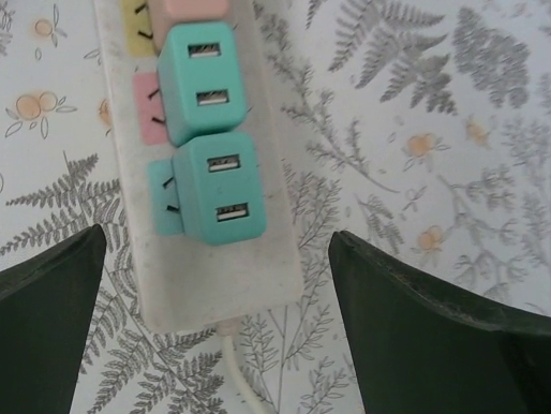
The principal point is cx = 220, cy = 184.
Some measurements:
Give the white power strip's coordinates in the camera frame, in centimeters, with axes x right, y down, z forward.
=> (-1.1, 4.6, 19.2)
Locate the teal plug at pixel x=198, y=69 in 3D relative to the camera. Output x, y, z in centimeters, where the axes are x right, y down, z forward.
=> (-0.8, -4.3, 15.5)
